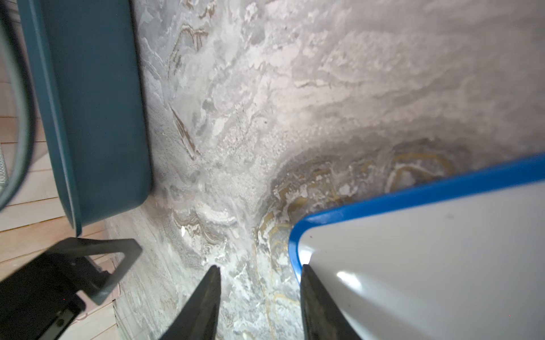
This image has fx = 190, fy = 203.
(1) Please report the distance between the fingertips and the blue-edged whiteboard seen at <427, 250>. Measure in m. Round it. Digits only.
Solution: 0.07
